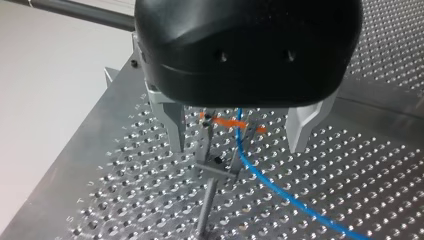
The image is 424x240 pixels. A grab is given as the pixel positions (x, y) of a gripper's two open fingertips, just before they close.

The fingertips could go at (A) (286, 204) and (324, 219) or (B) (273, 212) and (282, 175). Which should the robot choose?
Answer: B

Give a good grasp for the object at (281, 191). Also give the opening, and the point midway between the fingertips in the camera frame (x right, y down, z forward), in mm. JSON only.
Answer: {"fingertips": [[281, 210], [290, 189]], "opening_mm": 30, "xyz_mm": [77, 77, 331]}

